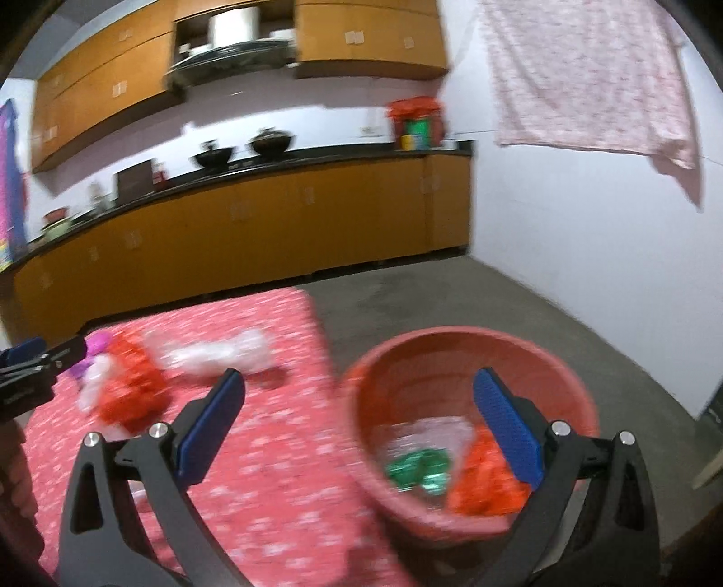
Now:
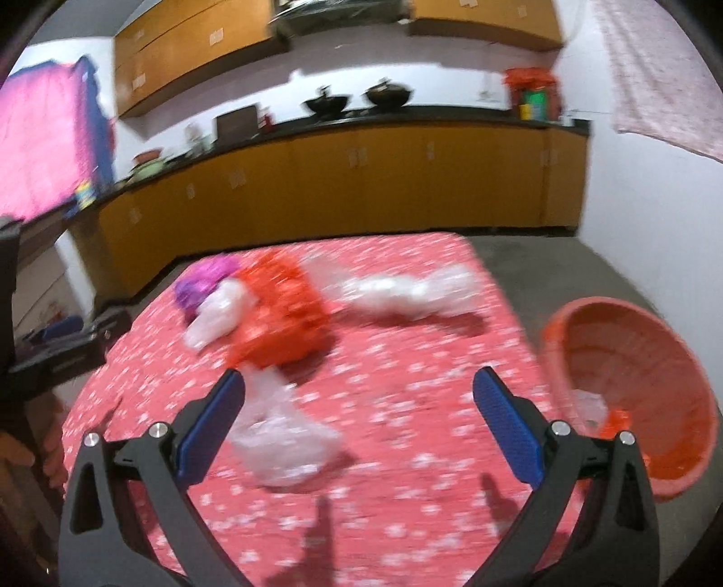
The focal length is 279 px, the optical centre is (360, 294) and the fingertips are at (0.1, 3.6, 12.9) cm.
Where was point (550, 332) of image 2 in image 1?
[350, 377]
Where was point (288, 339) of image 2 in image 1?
[129, 403]
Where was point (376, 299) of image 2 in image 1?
[194, 364]
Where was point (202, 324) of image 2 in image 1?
[87, 392]
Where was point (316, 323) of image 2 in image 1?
[153, 388]
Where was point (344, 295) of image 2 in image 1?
[173, 363]
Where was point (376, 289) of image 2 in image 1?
[193, 356]
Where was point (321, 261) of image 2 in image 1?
[156, 335]
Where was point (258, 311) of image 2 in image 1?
[112, 381]
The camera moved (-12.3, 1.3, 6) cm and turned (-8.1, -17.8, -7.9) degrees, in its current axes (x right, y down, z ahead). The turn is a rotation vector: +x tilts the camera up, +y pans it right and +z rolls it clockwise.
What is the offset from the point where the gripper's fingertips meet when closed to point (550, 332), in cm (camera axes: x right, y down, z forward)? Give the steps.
Match in image 1: (350, 377)
Lens distortion: too large to triangulate
Depth ≈ 23.4 cm
Right of the camera ≈ 19.4 cm
Down from the camera ≈ 3.8 cm
Offset = (right, down, depth) - fingertips = (19.4, 3.8, 23.4) - (0.1, 3.6, 12.9) = (19.3, 0.2, 10.5) cm
Between the fingers? no
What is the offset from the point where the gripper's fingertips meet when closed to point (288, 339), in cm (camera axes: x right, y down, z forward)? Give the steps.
Match in image 1: (129, 403)
Lens distortion: too large to triangulate
Depth ≈ 22.2 cm
Right of the camera ≈ -5.9 cm
Down from the camera ≈ 3.7 cm
Offset = (right, down, depth) - fingertips = (-5.9, 3.7, 22.2) - (0.1, 3.6, 12.9) = (-6.0, 0.1, 9.3) cm
Between the fingers? no
